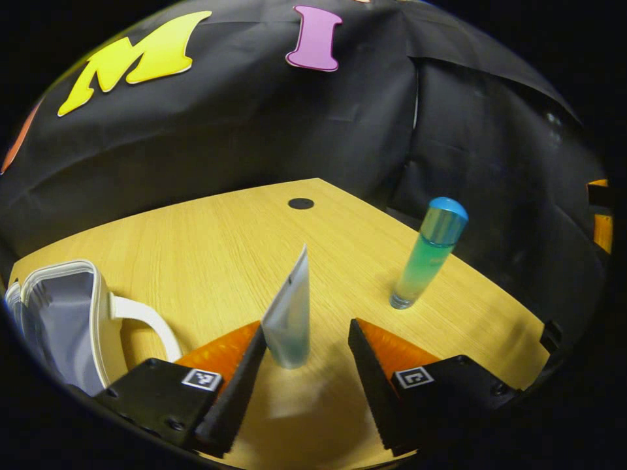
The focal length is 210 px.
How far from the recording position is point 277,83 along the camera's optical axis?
1.105 feet

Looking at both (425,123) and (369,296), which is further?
(425,123)

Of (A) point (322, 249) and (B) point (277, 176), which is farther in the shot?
(B) point (277, 176)

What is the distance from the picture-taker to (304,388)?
124mm

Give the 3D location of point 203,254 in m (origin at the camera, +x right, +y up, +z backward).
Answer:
(-0.152, -0.031, -0.257)

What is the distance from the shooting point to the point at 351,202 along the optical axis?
0.434m

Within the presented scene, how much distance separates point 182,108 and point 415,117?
2.288 ft

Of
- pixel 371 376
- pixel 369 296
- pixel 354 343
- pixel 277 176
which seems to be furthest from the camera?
pixel 277 176

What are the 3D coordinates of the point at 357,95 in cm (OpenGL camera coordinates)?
(12.3, 43.8, -44.1)

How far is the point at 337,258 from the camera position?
0.893ft

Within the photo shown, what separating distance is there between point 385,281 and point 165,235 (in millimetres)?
352

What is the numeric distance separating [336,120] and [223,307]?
1.719 feet

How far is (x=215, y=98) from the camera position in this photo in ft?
0.963

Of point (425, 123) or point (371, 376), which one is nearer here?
point (371, 376)

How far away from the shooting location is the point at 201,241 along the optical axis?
28.2 cm

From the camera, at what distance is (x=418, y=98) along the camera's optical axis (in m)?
0.482

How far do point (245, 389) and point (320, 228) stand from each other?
283 millimetres

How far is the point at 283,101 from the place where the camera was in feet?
1.219

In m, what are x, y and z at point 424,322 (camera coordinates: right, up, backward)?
(0.122, -0.108, -0.185)

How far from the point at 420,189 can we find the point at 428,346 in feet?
1.856

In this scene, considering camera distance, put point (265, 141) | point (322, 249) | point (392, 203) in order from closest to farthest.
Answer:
point (322, 249), point (265, 141), point (392, 203)

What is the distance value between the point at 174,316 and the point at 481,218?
0.909 metres

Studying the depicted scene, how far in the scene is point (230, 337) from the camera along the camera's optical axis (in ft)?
0.356
